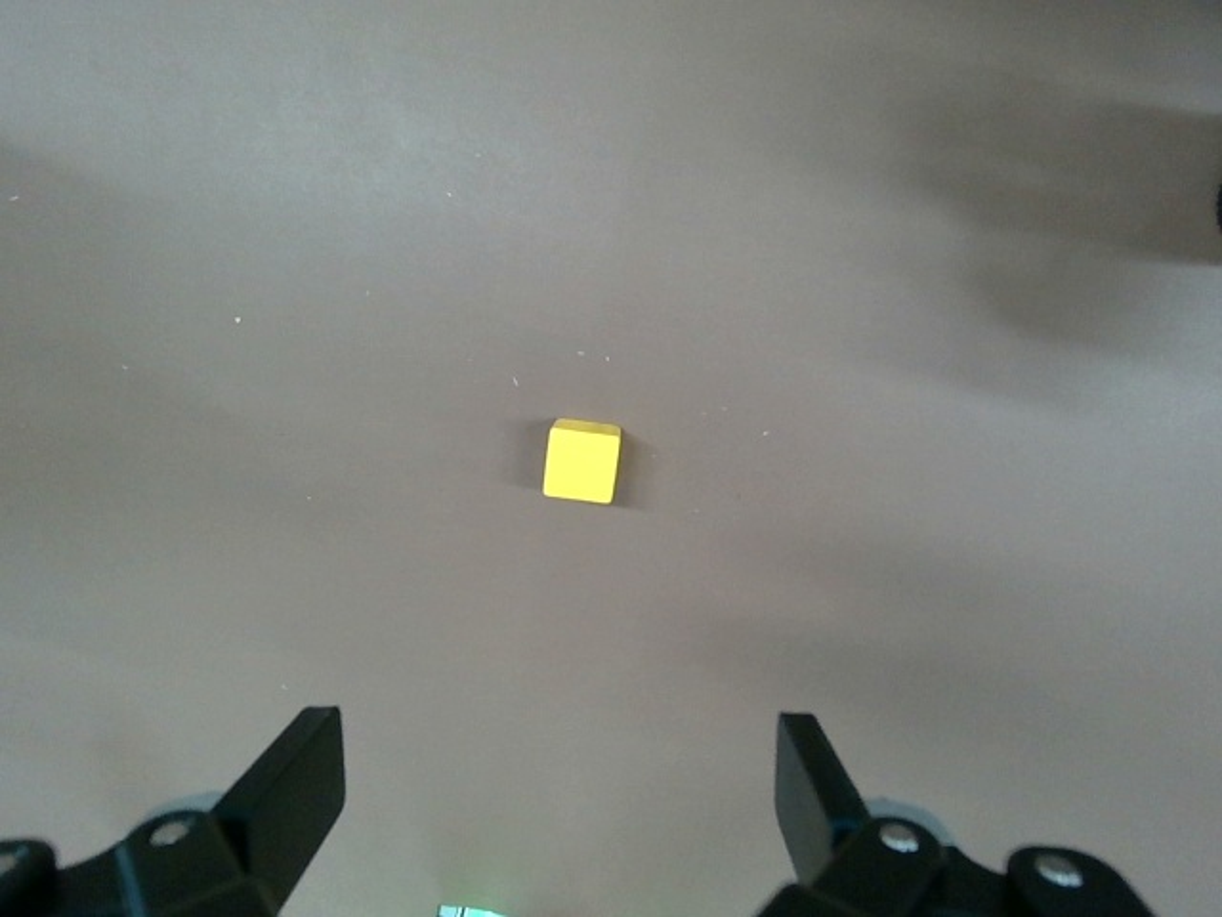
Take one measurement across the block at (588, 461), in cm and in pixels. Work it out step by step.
Physical span: about 5.4 cm
Endpoints: (544, 456), (620, 465)
Apparent span = sqrt((620 - 544)^2 + (465 - 456)^2) = 77 px
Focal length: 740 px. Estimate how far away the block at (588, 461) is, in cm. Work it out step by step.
Distance = focal length * physical span / apparent span = 740 * 5.4 / 77 = 51.9 cm
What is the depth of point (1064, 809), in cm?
61.0
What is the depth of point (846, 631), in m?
0.59
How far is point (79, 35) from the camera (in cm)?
53.0
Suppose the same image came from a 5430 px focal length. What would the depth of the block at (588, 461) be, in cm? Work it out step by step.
Distance = focal length * physical span / apparent span = 5430 * 5.4 / 77 = 380.8 cm
